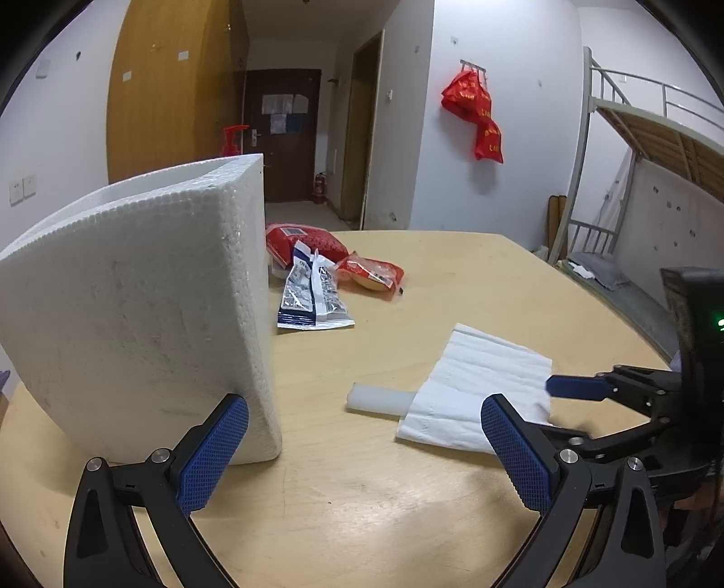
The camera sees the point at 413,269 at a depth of 406 mm.
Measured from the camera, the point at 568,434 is 107 mm away.
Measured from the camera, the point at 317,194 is 3646 mm away.
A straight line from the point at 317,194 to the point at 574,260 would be 3328 mm long.
